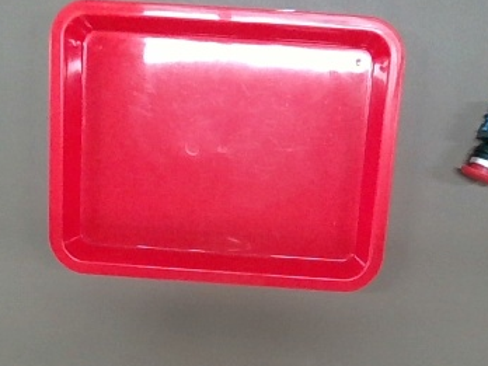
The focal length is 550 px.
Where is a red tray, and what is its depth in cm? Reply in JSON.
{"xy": [223, 138], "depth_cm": 54.6}
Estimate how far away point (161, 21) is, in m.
0.51
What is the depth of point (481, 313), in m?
0.57
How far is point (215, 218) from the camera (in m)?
0.56
